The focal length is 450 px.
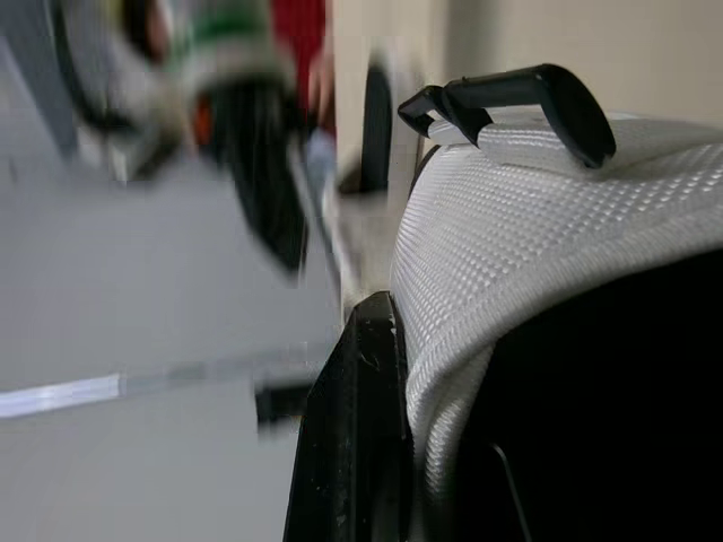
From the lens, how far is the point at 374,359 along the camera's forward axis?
0.06 meters

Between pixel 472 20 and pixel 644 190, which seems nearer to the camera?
pixel 644 190

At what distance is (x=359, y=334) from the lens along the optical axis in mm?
69

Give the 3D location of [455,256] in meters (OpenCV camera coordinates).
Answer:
(0.014, -0.002, 0.066)

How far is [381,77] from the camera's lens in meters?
0.35

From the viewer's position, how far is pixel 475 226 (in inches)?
2.62

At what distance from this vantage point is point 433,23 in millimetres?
315

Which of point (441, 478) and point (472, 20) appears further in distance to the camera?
point (472, 20)

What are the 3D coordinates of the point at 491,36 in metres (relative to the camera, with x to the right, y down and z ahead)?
(0.072, -0.132, 0.248)

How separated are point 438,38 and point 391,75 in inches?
1.59

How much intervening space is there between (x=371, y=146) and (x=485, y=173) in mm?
338

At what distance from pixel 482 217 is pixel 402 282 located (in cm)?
1.8

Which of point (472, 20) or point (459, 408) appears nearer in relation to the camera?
point (459, 408)

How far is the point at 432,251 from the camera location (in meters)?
0.07

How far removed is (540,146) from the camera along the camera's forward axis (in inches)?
2.46

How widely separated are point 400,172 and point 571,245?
1.026 ft

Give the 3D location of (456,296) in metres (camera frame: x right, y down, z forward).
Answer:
(0.012, 0.003, 0.060)

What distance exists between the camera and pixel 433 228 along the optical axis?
75 millimetres

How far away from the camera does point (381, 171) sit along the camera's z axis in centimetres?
37.9

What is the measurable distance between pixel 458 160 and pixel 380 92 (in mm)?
294
